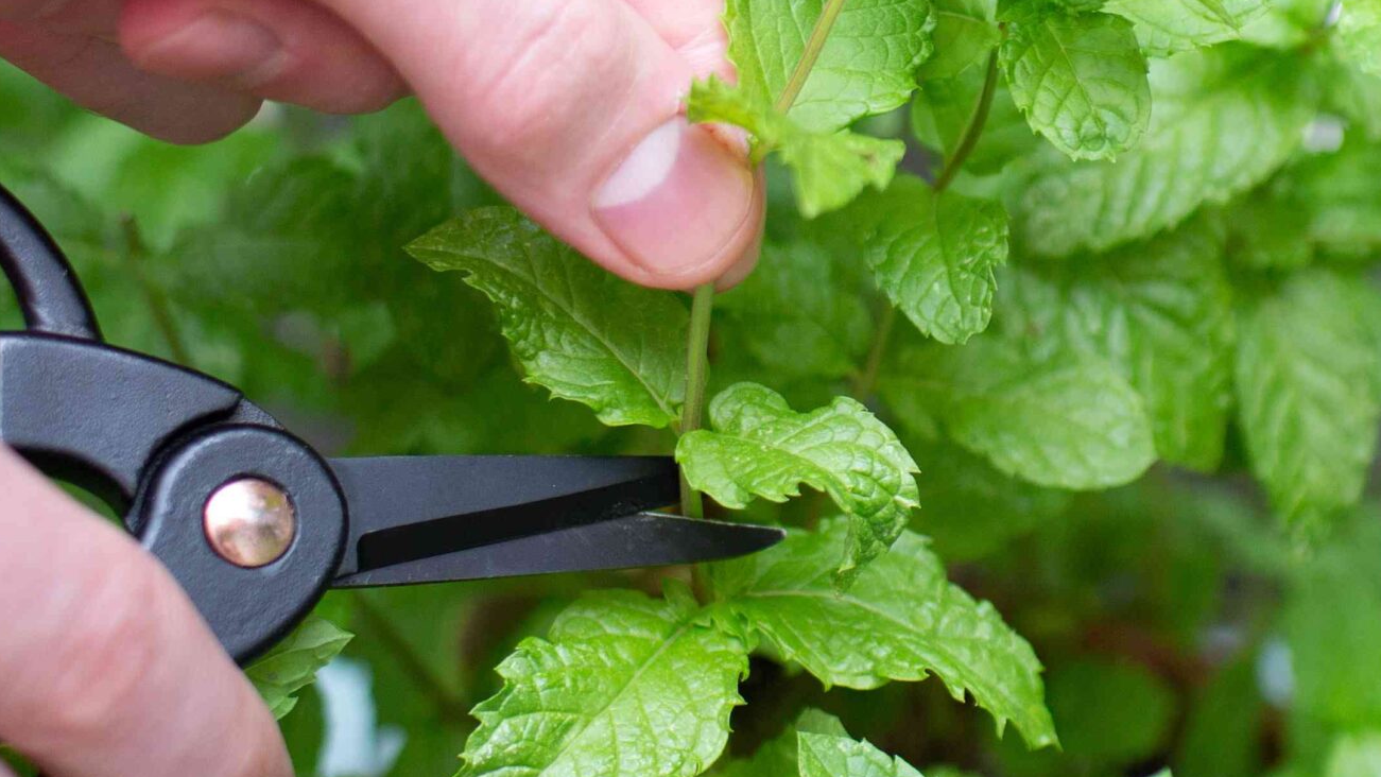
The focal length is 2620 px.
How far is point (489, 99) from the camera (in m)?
0.282
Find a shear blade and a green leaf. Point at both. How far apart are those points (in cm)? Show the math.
Shear blade: at (520, 516), depth ≈ 30.8 cm
Green leaf: at (884, 624), depth ≈ 30.2 cm
Difference in the image plane ≈ 4.4 cm
Depth difference = 30.8 − 30.2 = 0.6 cm
Total distance = √(difference in the image plane² + depth difference²) = √(4.4² + 0.6²) = 4.4 cm
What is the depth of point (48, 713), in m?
0.257
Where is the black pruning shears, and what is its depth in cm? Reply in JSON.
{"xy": [156, 486], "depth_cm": 29.6}
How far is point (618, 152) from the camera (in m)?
0.287
